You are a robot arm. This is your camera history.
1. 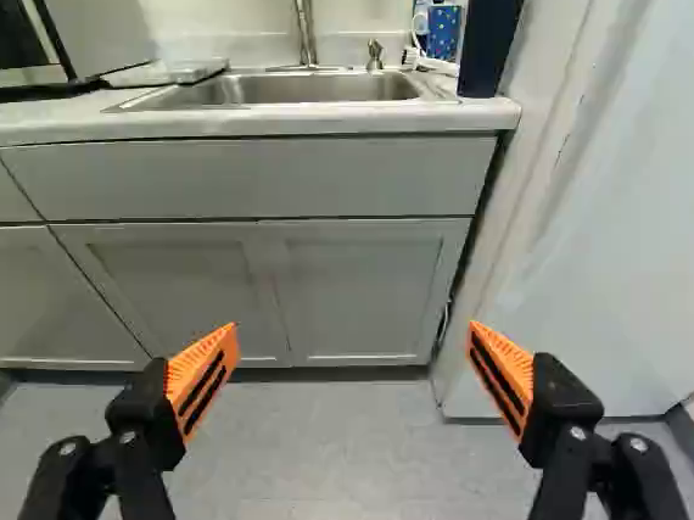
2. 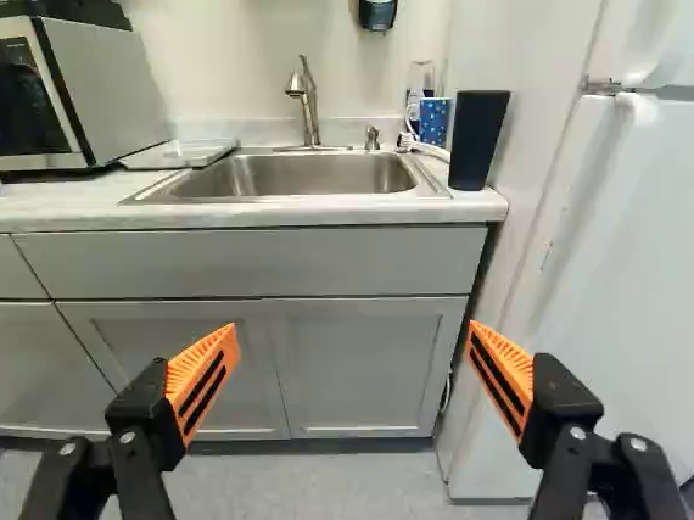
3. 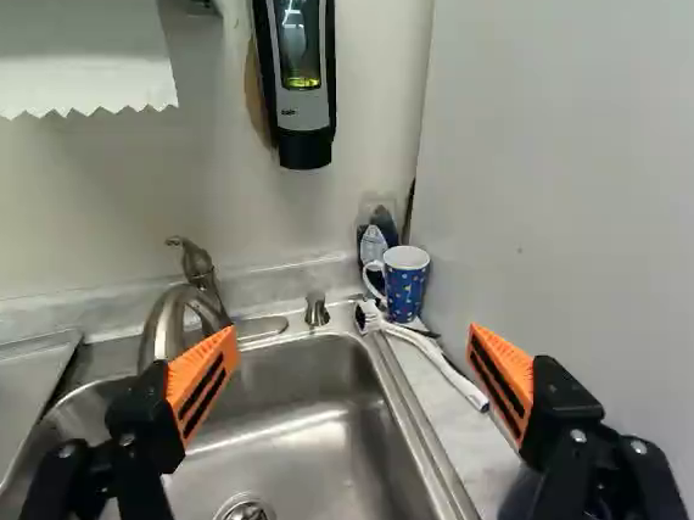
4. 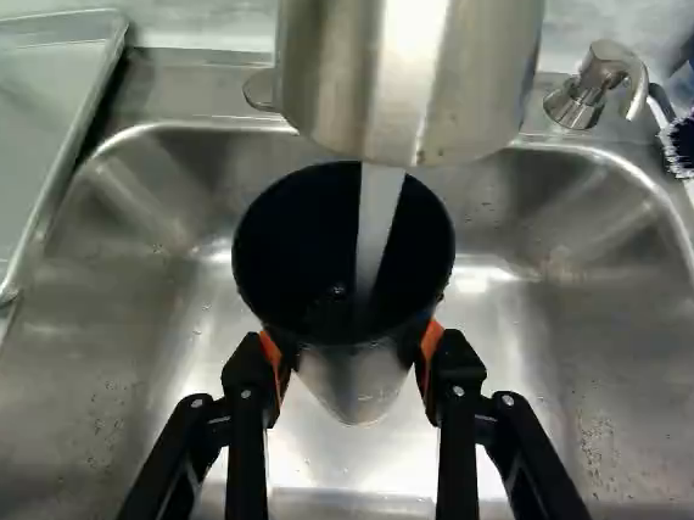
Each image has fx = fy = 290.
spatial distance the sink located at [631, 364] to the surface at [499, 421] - 26.2 cm
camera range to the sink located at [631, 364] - 26.4 cm
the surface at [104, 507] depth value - 25.8 cm
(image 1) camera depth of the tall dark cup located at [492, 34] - 46.4 cm
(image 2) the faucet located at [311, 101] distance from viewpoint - 84.9 cm
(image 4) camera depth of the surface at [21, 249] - 20.1 cm
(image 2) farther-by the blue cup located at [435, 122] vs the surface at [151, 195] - 25.2 cm
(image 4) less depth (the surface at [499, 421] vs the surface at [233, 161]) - the surface at [499, 421]
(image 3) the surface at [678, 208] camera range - 19.3 cm
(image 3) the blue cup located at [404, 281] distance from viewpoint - 53.2 cm
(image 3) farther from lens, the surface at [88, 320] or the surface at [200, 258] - the surface at [88, 320]
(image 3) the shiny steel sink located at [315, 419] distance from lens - 61.4 cm
